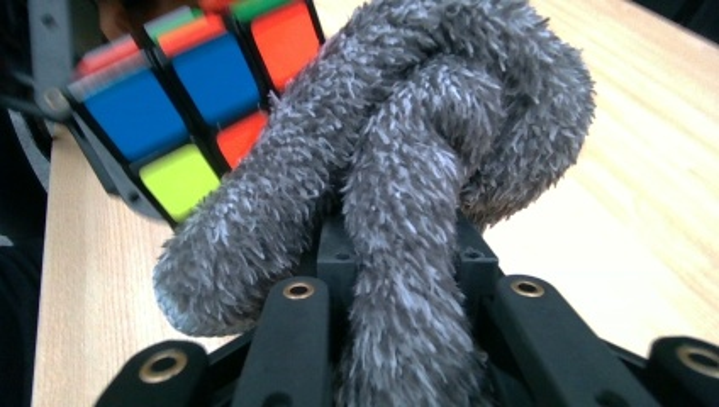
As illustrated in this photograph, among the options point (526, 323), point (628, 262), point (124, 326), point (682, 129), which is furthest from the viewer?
point (682, 129)

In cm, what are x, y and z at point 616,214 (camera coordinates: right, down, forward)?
(16.9, 0.7, 24.0)

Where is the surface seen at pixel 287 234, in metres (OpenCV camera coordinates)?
(-0.016, 0.007, 0.085)

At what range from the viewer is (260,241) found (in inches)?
3.31

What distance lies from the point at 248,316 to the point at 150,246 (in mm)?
160

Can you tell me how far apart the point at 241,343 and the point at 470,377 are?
0.137ft

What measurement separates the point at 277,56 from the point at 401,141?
0.063 m

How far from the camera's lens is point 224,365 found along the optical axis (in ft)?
0.213

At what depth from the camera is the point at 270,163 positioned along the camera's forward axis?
0.084 meters

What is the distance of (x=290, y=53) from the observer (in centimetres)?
11.8

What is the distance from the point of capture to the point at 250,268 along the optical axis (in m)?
0.085

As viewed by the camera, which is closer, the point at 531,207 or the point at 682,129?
the point at 531,207

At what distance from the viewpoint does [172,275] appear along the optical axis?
0.087 m

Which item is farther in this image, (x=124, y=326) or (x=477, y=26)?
(x=124, y=326)

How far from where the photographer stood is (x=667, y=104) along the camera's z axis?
31.2cm

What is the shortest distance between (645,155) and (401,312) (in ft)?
0.978

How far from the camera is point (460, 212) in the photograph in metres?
0.090
